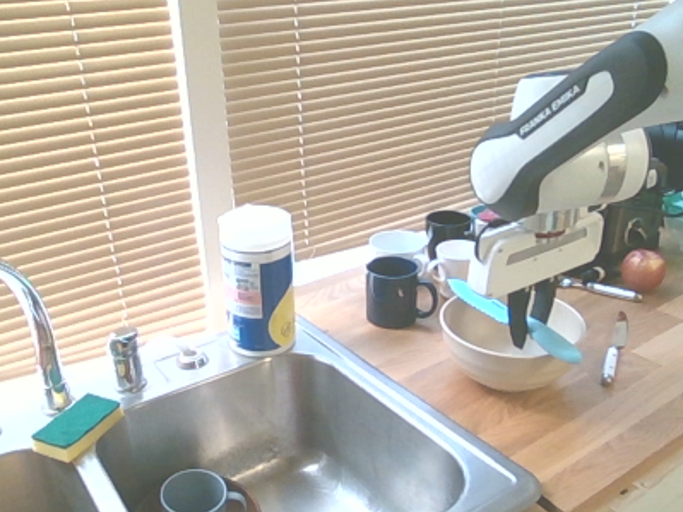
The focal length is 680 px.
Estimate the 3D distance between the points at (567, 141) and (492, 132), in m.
0.11
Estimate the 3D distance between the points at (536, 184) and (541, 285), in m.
0.26
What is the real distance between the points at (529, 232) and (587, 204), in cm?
11.7
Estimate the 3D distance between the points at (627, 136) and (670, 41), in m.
0.19
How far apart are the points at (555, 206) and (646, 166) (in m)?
0.10
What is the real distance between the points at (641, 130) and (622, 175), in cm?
4.9
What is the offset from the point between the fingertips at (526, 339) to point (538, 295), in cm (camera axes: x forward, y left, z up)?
-2.5, -0.6, 6.0
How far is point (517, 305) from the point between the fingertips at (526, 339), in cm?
6.9
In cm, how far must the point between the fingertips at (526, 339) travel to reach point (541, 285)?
8.2
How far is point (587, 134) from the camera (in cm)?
55.5
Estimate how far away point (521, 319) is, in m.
0.86
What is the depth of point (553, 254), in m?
0.84
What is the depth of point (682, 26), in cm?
48.6
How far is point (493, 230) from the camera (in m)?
0.79
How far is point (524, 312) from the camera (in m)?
0.86
